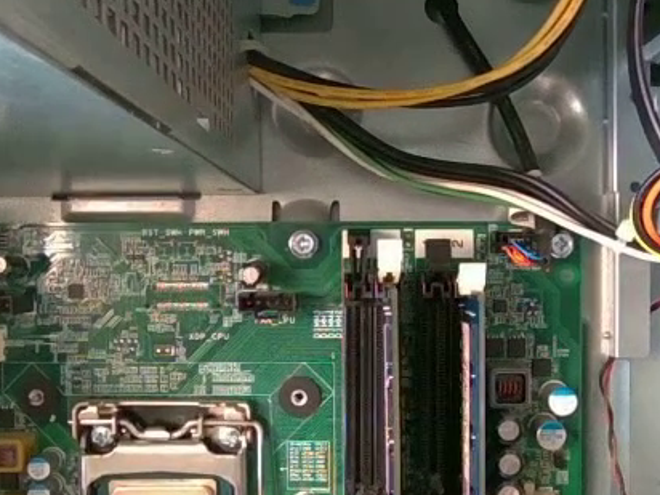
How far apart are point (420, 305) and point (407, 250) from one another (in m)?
0.015

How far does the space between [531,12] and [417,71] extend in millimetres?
38

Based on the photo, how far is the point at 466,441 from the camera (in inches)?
6.15

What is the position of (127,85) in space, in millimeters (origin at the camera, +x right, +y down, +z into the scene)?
(-26, -20, 82)

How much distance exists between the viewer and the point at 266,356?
0.180 m

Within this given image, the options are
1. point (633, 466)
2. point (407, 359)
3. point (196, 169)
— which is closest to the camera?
point (196, 169)

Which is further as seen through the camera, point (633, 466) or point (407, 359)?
point (633, 466)

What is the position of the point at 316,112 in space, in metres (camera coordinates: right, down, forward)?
(-0.003, -0.036, 0.170)

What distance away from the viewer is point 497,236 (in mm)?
174

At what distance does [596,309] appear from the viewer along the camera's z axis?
0.608 feet

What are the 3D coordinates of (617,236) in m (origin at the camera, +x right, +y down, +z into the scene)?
(0.076, -0.003, 0.164)

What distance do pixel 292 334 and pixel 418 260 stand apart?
4.1cm

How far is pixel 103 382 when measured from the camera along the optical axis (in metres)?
0.181

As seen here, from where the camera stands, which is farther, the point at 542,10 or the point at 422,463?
the point at 542,10

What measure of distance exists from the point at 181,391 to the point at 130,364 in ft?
0.054

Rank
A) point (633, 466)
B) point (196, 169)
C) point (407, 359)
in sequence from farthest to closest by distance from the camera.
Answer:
point (633, 466) → point (407, 359) → point (196, 169)

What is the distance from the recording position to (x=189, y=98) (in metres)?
0.112

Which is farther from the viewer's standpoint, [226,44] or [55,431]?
[55,431]

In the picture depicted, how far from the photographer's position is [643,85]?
123 millimetres

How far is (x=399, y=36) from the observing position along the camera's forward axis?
19.0cm

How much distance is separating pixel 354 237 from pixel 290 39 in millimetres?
64

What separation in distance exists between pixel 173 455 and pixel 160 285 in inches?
1.86

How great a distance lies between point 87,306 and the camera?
0.598 ft
